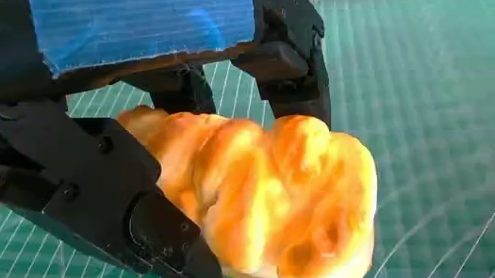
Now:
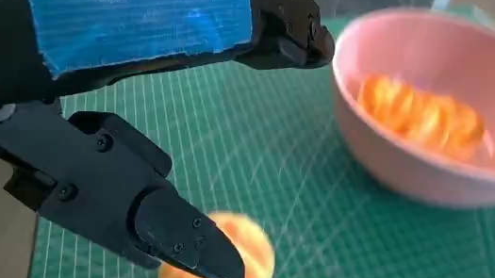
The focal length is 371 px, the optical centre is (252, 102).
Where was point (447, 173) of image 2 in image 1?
out of view
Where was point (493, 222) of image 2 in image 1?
out of view
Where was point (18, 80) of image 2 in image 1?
on the gripper
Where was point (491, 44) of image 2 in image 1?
out of view
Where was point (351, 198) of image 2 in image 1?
out of view
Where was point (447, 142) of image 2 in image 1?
out of view
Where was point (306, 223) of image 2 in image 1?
out of view
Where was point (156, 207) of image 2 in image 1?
on the gripper
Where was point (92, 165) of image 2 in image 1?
on the gripper
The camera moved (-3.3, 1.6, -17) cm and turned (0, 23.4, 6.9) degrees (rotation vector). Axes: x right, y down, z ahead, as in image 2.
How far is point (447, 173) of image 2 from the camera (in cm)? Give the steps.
Same point in image 1: out of view, so can't triangulate
Depth by eye: about 22.9 cm
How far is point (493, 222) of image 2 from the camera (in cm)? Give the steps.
Same point in image 1: out of view, so can't triangulate
Depth by eye: about 30.6 cm
